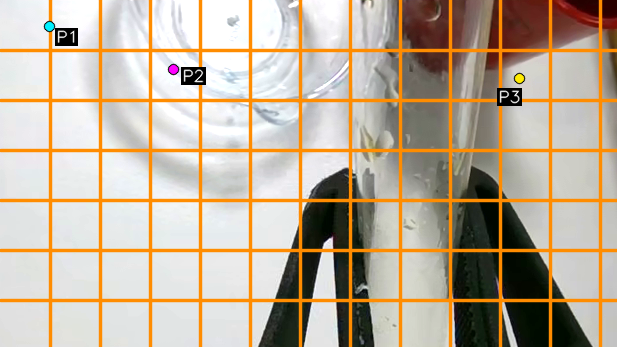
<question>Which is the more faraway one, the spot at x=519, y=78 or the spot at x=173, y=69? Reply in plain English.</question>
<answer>The spot at x=519, y=78 is further away.</answer>
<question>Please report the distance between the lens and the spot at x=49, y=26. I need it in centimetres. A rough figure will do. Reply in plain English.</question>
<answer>21 cm from the camera.</answer>
